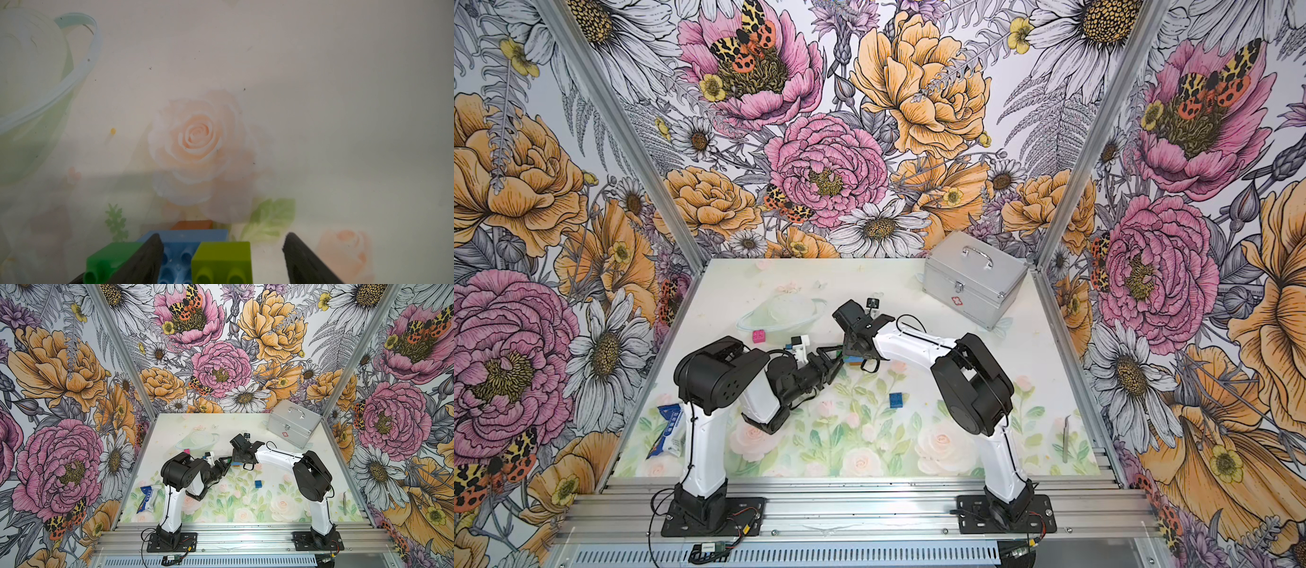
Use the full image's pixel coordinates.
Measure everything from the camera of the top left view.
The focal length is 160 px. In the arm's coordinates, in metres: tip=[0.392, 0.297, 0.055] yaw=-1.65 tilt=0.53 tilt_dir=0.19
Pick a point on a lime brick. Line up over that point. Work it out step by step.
Lime brick: at (221, 260)
Spot straight below the gripper: (224, 239)
Gap right in the image ≈ 0.001 m
Gap up in the image ≈ -0.002 m
Image right, in the arm's axes = (cos(yaw), sin(yaw)) = (cos(-1.65), sin(-1.65)) = (-0.079, -0.997)
Image up, in the arm's axes = (-sin(yaw), cos(yaw)) = (0.997, -0.079)
Move = gap right * image right + gap up * image up = 0.001 * (-0.079, -0.997) + (-0.002) * (0.997, -0.079) = (-0.002, -0.001) m
New position = tip + move = (0.392, 0.297) + (-0.002, -0.001) = (0.390, 0.296) m
Length of the move = sqrt((-0.002)^2 + (-0.001)^2) = 0.002 m
Already lined up (within 0.02 m)? 0.002 < 0.02, so yes
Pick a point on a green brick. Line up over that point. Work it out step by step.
Green brick: at (108, 258)
Spot straight below the gripper: (224, 239)
Gap right in the image ≈ -0.066 m
Gap up in the image ≈ -0.010 m
Image right, in the arm's axes = (cos(yaw), sin(yaw)) = (cos(-1.65), sin(-1.65)) = (-0.079, -0.997)
Image up, in the arm's axes = (-sin(yaw), cos(yaw)) = (0.997, -0.079)
Move = gap right * image right + gap up * image up = -0.066 * (-0.079, -0.997) + (-0.010) * (0.997, -0.079) = (-0.005, 0.067) m
New position = tip + move = (0.392, 0.297) + (-0.005, 0.067) = (0.387, 0.364) m
Length of the move = sqrt((-0.005)^2 + 0.067^2) = 0.067 m
Already lined up (within 0.02 m)? 0.067 >= 0.02, so no
